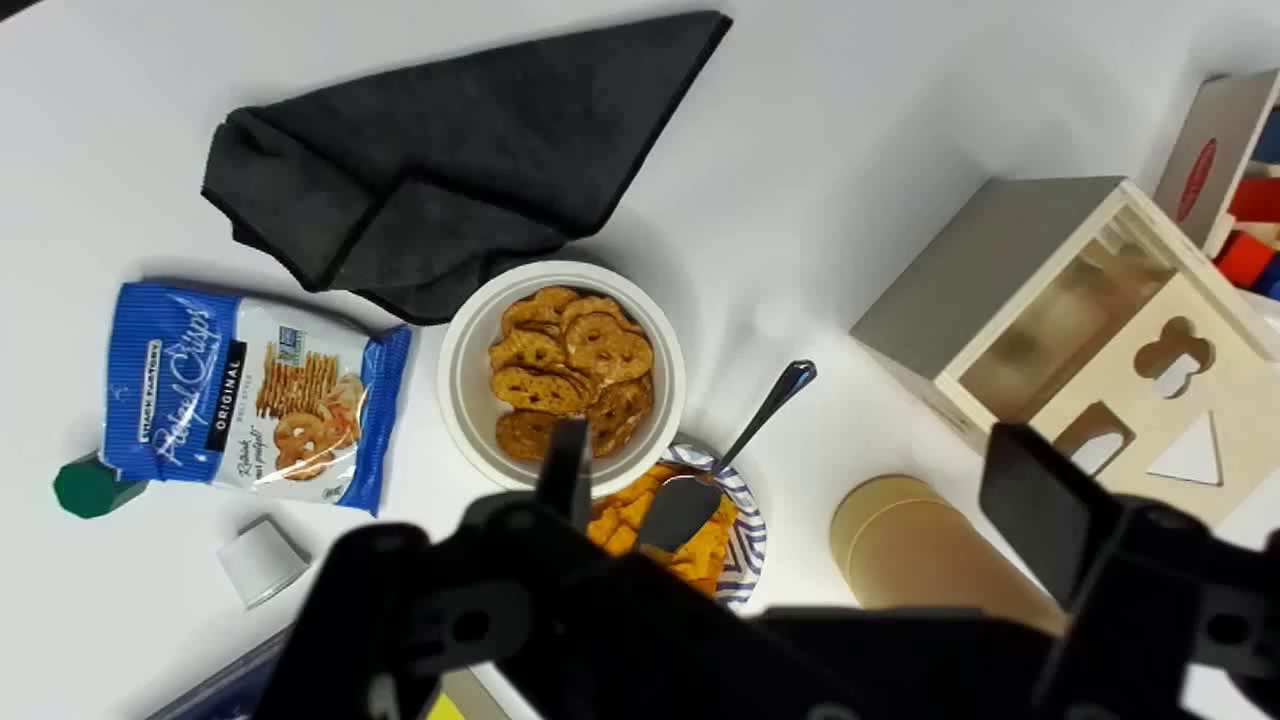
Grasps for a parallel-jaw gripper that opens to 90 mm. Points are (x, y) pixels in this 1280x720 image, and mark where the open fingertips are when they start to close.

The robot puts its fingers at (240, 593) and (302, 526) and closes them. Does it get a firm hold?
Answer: Yes

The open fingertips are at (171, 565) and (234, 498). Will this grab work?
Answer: No

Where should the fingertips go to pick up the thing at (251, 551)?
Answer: [[220, 526], [313, 587]]

